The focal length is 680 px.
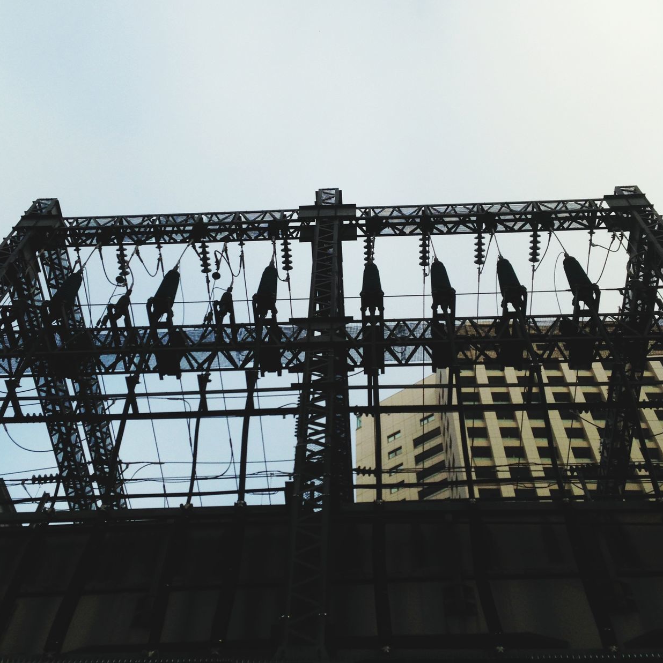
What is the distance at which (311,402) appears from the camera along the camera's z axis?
14.0 m

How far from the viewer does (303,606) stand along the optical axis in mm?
10473

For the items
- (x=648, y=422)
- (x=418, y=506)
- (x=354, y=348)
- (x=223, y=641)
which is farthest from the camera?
(x=648, y=422)

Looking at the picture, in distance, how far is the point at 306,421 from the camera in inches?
529

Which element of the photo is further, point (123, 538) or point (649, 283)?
point (649, 283)

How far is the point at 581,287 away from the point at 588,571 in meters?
8.54

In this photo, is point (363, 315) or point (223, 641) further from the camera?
point (363, 315)

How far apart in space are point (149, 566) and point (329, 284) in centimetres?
801

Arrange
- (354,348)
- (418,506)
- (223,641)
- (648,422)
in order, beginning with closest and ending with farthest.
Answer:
(223,641) < (418,506) < (354,348) < (648,422)

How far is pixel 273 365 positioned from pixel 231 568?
6.87 m

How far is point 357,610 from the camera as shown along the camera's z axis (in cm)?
1153

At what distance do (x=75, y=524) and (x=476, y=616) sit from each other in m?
7.47

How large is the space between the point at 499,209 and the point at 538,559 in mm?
10762

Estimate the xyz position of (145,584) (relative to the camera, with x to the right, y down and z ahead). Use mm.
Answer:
(-3323, 4526, 12133)

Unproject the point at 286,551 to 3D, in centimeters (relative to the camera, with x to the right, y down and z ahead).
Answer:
(-83, 403, 1245)

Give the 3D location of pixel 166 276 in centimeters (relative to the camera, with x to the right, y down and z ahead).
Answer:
(-456, -152, 1872)

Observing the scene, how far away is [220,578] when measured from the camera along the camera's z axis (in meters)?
12.1

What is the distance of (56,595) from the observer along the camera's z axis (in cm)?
1210

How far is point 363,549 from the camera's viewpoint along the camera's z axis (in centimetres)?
1245

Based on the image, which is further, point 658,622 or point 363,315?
point 363,315

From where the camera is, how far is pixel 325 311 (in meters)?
16.3

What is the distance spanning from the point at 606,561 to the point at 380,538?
13.1 ft

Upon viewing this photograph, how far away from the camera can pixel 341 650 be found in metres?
10.6
